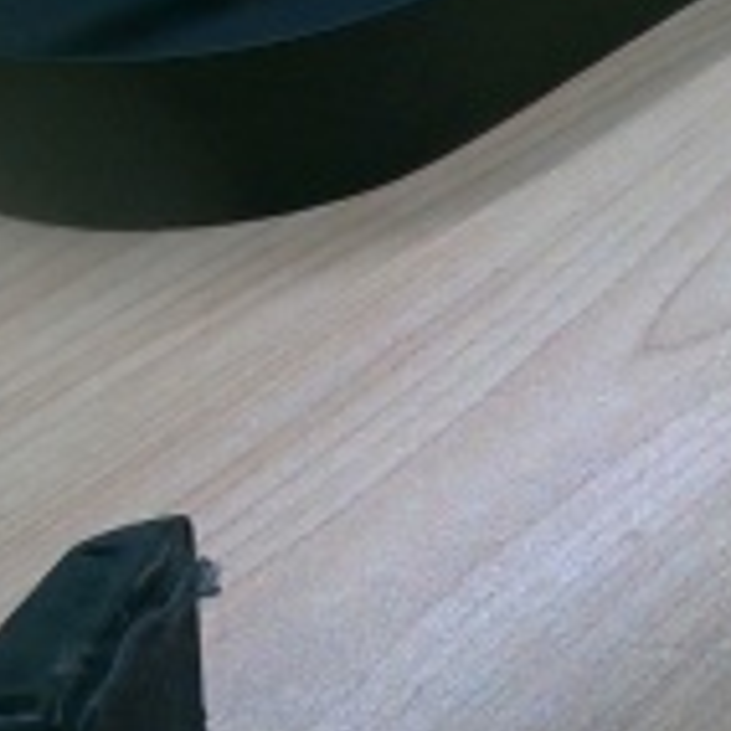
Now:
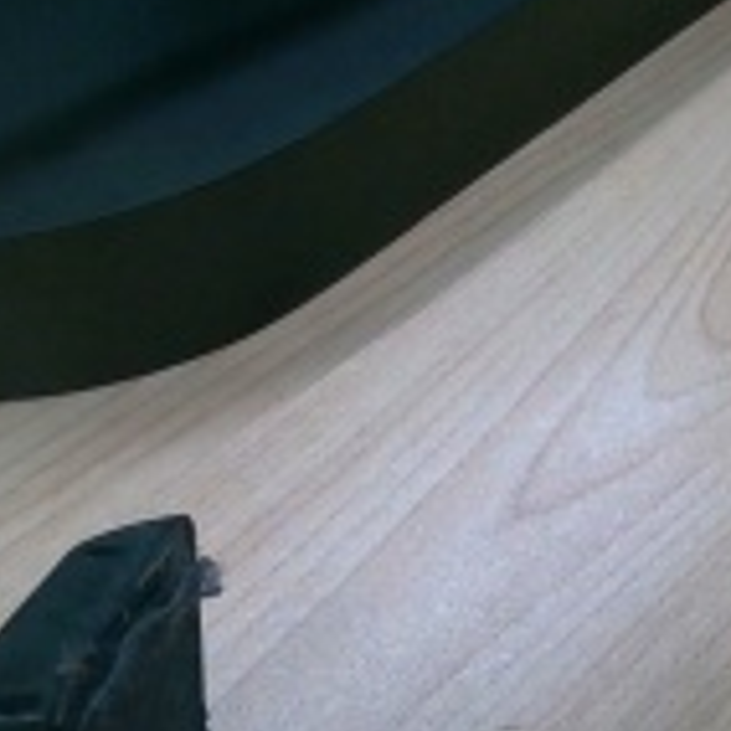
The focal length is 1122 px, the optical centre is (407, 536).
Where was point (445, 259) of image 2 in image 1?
[581, 122]
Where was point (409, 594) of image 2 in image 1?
[541, 414]
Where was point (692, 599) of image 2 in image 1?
out of view
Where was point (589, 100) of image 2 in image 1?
out of view
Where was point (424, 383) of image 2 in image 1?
[559, 231]
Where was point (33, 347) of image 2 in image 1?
[193, 175]
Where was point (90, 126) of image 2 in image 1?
out of view
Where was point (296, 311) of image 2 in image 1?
[436, 162]
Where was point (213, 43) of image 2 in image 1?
out of view
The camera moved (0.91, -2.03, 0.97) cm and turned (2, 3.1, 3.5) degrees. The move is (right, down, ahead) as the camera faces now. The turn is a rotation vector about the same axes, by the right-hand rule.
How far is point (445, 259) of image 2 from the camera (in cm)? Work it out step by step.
Match in image 1: (581, 122)
Lens distortion: small
With the camera's turn undone = (581, 122) rotated by (-2, -3.1, -3.5) degrees = (494, 161)
Parallax in y = 161 - 259 = -98 px
Pixels from centre = 161 - 536 = -375 px
Depth = (focal length · move down - pixels from centre · move ahead) / parallax = (1122 · (-2.03) - (-375) · 0.97) / (-98) = (-2277.66 - (-363.75)) / (-98) = -1913.91 / (-98) = 19.5 cm
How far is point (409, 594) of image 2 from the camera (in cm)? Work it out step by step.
Match in image 1: (541, 414)
Lens distortion: small
With the camera's turn undone = (541, 414) rotated by (-2, -3.1, -3.5) degrees = (473, 448)
Parallax in y = 448 - 594 = -146 px
Pixels from centre = 448 - 536 = -88 px
Depth = (focal length · move down - pixels from centre · move ahead) / parallax = (1122 · (-2.03) - (-88) · 0.97) / (-146) = (-2277.66 - (-85.36)) / (-146) = -2192.3 / (-146) = 15.0 cm
